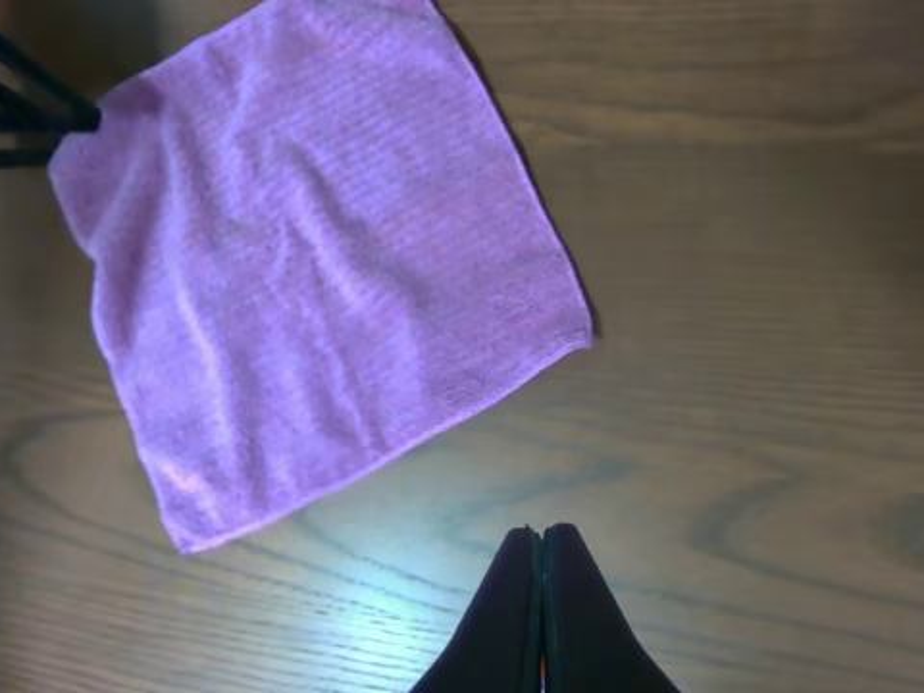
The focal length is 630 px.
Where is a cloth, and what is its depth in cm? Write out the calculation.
Location: (339, 295)
Endpoints: (100, 343), (510, 144)
Size in pixels = sqrt((510 - 100)^2 + (343 - 144)^2) = 456 px
Actual size ≈ 29.1 cm
Depth = focal length * actual size / size in pixels = 630 * 29.1 / 456 = 40.2 cm
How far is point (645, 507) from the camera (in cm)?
33.2
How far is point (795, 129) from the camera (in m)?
0.34
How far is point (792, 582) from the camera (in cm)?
31.5
